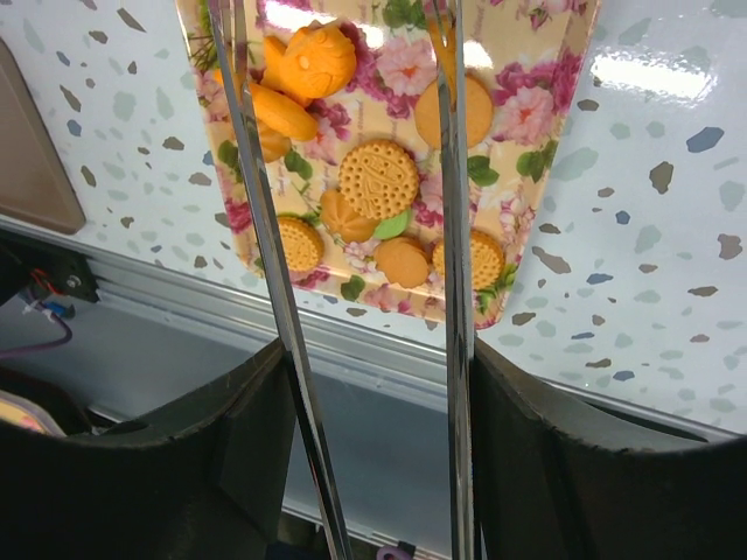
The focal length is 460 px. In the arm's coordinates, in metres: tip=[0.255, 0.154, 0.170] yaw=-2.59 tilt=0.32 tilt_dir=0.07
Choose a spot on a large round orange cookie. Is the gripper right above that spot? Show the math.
Large round orange cookie: at (379, 181)
Where the gripper would land: (378, 342)
Gap right in the picture ≈ -0.043 m
Gap up in the picture ≈ -0.024 m (as if seen from straight overhead; perspective puts the point's pixel above the landing spot)
Picture right, in the arm's axes = (cos(yaw), sin(yaw)) = (cos(-2.59), sin(-2.59)) = (-0.852, -0.524)
Picture up, in the arm's axes = (-sin(yaw), cos(yaw)) = (0.524, -0.852)
Move = gap right · picture right + gap up · picture up = -0.043 · (-0.852, -0.524) + (-0.024) · (0.524, -0.852) = (0.024, 0.043) m
Goal = tip + move = (0.255, 0.154) + (0.024, 0.043) = (0.279, 0.197) m
Distance to move = √(0.024² + 0.043²) = 0.049 m
Lined up (within 0.02 m)? 0.049 ≥ 0.02, so no
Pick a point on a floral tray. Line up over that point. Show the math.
Floral tray: at (525, 47)
Where the gripper would land: (378, 342)
Gap right in the picture ≈ 0.028 m
Gap up in the picture ≈ 0.052 m
Picture right, in the arm's axes = (cos(yaw), sin(yaw)) = (cos(-2.59), sin(-2.59)) = (-0.852, -0.524)
Picture up, in the arm's axes = (-sin(yaw), cos(yaw)) = (0.524, -0.852)
Move = gap right · picture right + gap up · picture up = 0.028 · (-0.852, -0.524) + 0.052 · (0.524, -0.852) = (0.003, -0.059) m
Goal = tip + move = (0.255, 0.154) + (0.003, -0.059) = (0.258, 0.095) m
Distance to move = √(0.003² + (-0.059)²) = 0.059 m
Lined up to begin with (within 0.02 m)? 0.059 ≥ 0.02, so no
